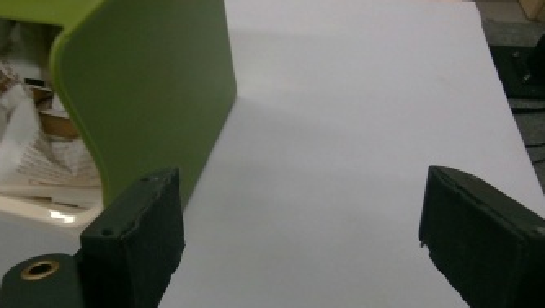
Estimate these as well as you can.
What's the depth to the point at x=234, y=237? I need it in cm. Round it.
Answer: 20 cm.
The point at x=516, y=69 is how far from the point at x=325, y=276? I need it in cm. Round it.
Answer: 153 cm.
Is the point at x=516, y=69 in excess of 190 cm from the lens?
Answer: No.
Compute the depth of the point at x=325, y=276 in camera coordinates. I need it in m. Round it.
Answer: 0.19 m.
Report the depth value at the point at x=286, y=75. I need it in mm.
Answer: 293 mm.
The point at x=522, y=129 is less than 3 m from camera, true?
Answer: Yes.
